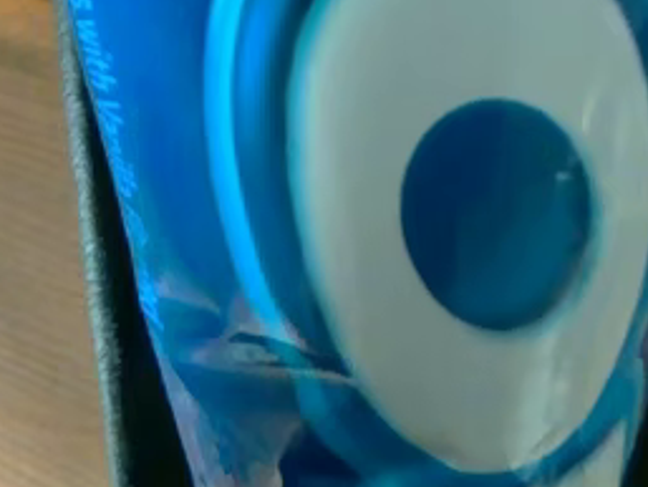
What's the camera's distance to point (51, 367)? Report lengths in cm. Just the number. 23.6
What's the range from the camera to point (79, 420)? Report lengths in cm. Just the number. 23.9
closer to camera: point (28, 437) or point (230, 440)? point (230, 440)
